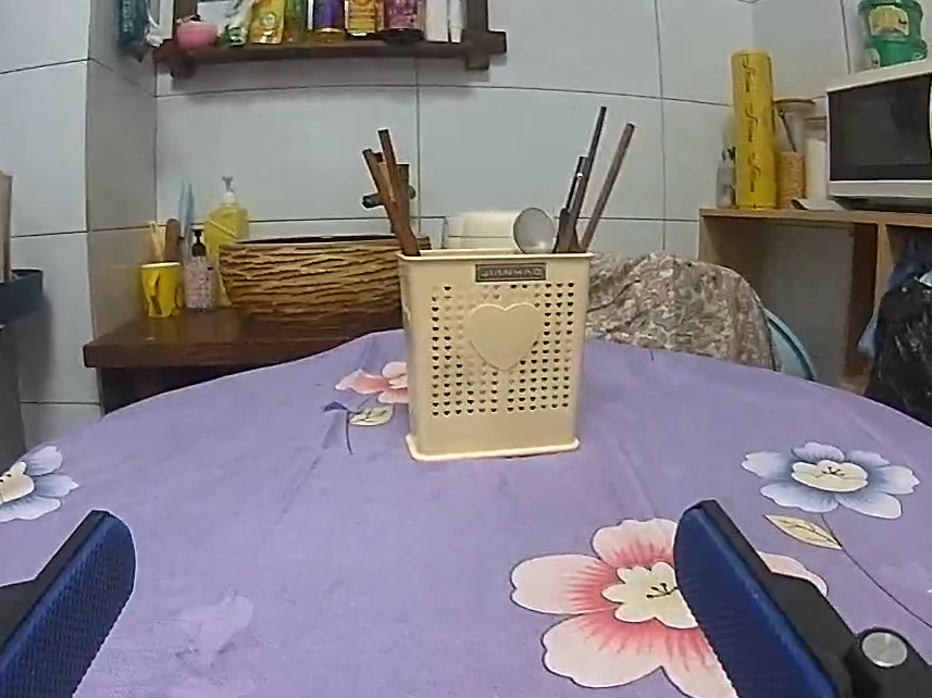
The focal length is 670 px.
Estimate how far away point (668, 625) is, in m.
0.272
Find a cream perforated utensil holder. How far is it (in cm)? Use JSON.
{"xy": [491, 324], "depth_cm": 48.1}
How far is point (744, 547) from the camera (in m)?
0.090
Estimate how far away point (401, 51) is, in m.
1.366
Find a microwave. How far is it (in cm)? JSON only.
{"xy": [907, 128], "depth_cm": 87.7}
